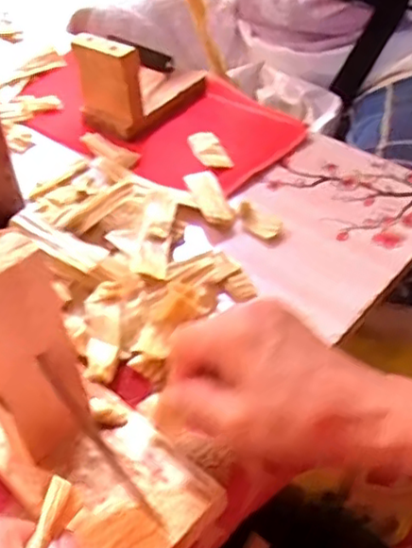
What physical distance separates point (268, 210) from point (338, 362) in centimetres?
20.2

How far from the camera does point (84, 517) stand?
31.4cm

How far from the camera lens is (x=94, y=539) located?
308 mm

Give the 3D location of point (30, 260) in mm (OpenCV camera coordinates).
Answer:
(-76, -6, 279)

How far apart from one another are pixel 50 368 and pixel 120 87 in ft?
0.954

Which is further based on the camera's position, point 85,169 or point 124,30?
point 124,30

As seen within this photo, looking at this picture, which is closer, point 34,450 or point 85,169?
point 34,450

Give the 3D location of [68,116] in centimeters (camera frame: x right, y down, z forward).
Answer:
(-12.4, -14.3, 58.3)

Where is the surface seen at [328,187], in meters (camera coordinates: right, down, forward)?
(0.096, -0.069, 0.517)

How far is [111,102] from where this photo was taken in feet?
1.771

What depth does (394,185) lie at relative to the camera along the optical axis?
1.687ft

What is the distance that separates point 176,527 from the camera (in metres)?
0.310

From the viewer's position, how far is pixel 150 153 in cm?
53.7

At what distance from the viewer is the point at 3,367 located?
288 millimetres

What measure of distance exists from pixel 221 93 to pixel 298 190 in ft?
0.493

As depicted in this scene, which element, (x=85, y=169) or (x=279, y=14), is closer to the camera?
(x=85, y=169)

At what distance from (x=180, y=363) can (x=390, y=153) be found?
32.5 centimetres

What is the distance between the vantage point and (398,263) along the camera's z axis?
45.3 centimetres

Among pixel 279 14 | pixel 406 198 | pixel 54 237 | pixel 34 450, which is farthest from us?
pixel 279 14

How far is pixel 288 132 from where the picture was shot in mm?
562

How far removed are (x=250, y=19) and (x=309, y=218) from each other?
42.5cm

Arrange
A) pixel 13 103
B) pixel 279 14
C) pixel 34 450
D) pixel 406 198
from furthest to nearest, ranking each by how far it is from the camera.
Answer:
pixel 279 14 → pixel 13 103 → pixel 406 198 → pixel 34 450

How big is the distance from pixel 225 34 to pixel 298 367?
2.135ft
